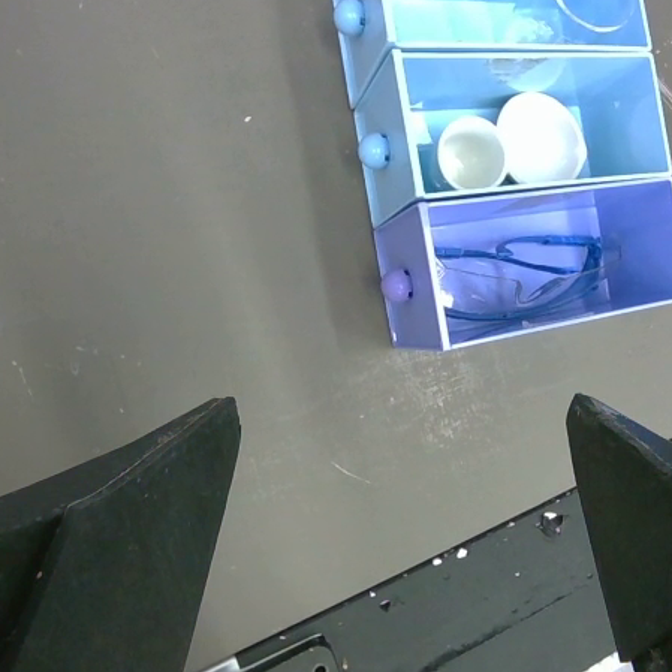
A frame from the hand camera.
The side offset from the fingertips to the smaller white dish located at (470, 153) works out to 4.0 centimeters to the right.
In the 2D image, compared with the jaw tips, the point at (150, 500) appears lower.
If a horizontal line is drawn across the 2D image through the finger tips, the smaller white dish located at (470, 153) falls above it.
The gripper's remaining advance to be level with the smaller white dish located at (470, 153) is 22.4 centimeters.
